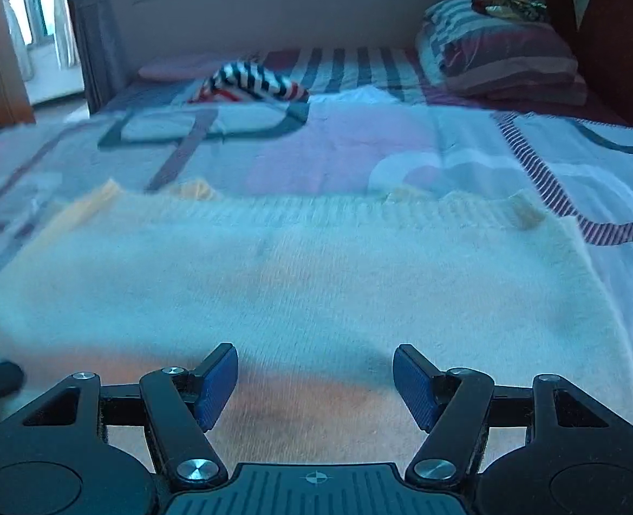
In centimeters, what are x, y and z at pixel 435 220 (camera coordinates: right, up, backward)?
(7.7, 2.4, -25.3)

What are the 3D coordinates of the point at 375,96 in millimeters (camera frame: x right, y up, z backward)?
(166, 449, -1067)

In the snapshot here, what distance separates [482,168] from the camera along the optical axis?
31.4 cm

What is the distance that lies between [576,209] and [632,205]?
69 millimetres

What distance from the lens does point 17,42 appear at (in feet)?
8.999

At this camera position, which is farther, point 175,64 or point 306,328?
point 175,64

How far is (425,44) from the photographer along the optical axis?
1.413 meters

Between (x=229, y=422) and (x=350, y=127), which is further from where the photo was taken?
(x=350, y=127)

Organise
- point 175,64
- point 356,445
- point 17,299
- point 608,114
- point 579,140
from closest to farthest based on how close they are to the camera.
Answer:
1. point 356,445
2. point 17,299
3. point 579,140
4. point 608,114
5. point 175,64

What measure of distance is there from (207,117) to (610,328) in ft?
1.413

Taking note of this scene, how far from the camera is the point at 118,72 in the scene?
1760 mm

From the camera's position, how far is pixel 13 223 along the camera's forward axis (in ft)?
1.013

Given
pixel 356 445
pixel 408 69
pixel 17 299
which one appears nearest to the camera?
pixel 356 445

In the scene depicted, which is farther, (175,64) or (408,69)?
(175,64)

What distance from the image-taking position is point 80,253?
0.250m

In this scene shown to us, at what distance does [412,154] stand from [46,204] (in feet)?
1.143

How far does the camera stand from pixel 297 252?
0.770 feet

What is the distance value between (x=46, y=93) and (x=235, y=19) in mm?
2815

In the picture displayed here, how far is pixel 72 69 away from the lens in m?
3.063

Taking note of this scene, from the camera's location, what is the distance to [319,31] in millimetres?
1679

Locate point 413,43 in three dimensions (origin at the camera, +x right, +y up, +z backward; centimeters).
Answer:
(45.1, 99.1, -165.6)

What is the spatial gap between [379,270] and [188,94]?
4.556 ft

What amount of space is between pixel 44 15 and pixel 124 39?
2526 millimetres
